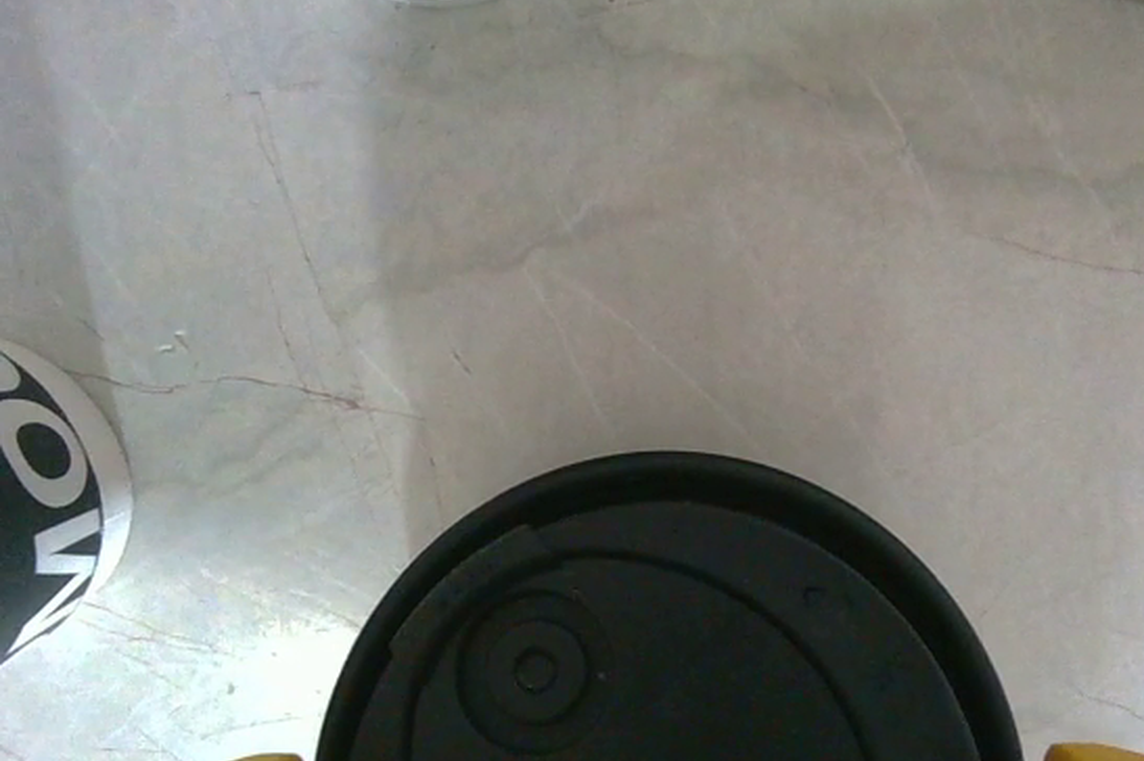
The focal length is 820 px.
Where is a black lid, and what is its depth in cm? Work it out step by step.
Pixel: (666, 726)
Edges: (327, 720), (1008, 718)
Span in pixels = √((1008 − 327)² + (720 − 718)²) = 681 px
Physical span ≈ 8.3 cm
Distance = focal length × physical span ÷ span in pixels = 820 × 8.3 ÷ 681 = 10.0 cm
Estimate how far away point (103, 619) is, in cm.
17.3
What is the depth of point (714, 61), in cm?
14.6
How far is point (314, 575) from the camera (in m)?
0.170
